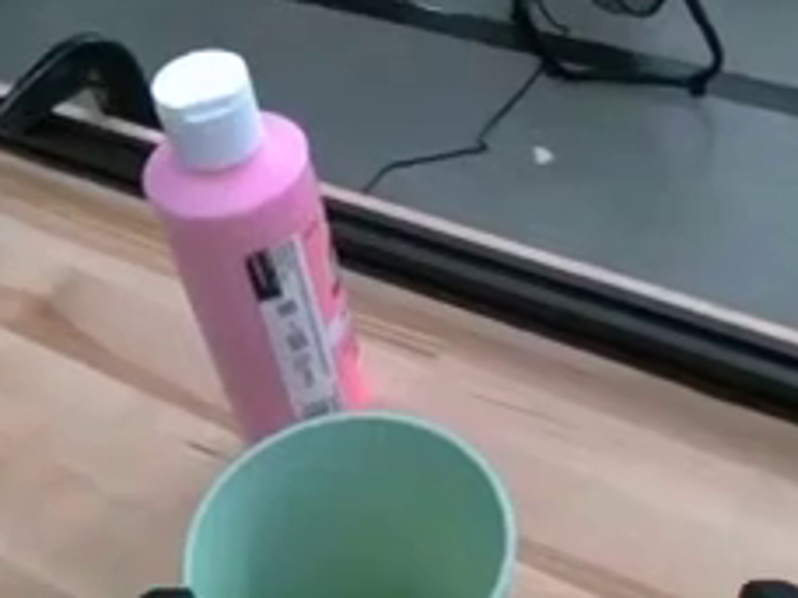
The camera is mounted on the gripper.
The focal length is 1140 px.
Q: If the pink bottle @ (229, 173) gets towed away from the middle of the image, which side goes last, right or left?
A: right
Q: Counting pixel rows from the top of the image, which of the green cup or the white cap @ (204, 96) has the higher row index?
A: the green cup
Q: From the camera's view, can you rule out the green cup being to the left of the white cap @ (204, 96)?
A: yes
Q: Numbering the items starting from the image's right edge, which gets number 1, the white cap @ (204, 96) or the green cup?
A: the green cup
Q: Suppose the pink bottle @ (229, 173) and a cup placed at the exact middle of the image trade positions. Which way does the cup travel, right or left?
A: left
